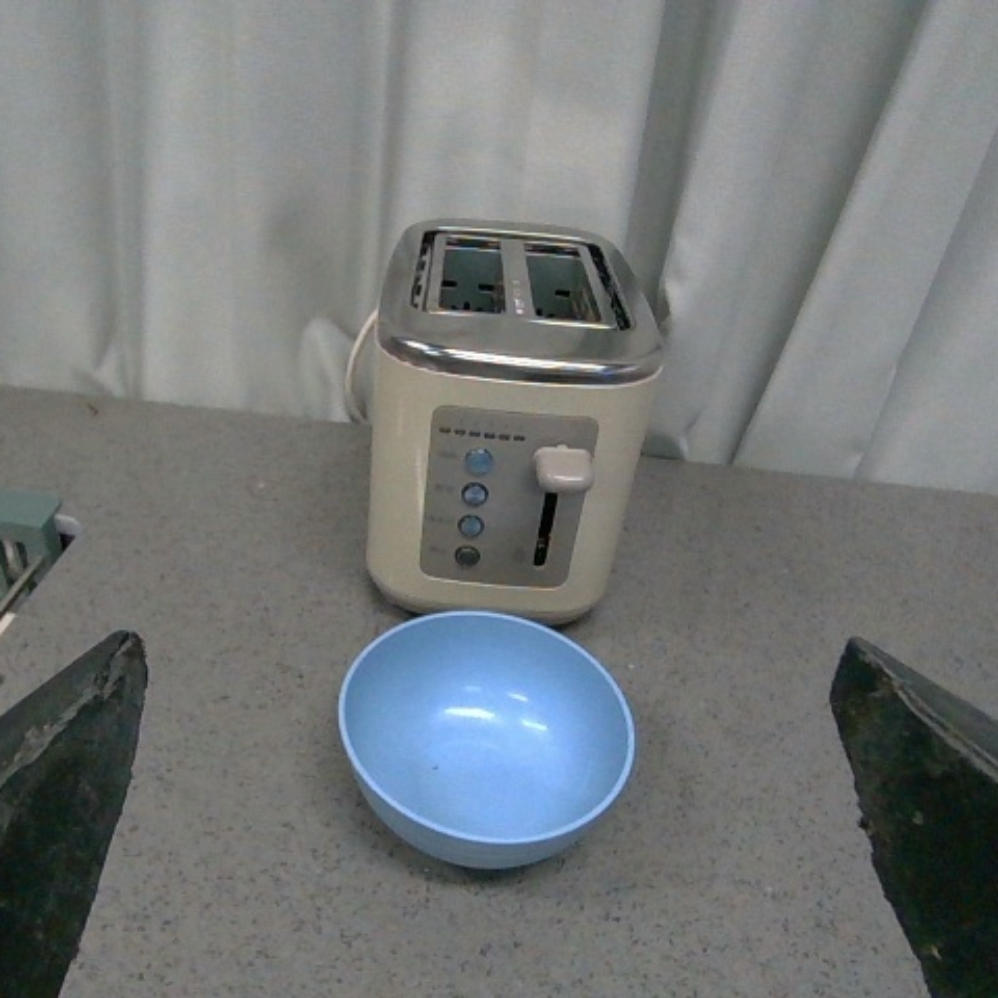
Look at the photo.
How far do you have to raise or lower the gripper, in its own frame, to point straight at the blue bowl at (485,732), in m? Format: JSON Count down as positive.
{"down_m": 0.247}
What's the remaining forward stroke to the blue bowl at (485,732), in m? Format: JSON
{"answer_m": 0.236}
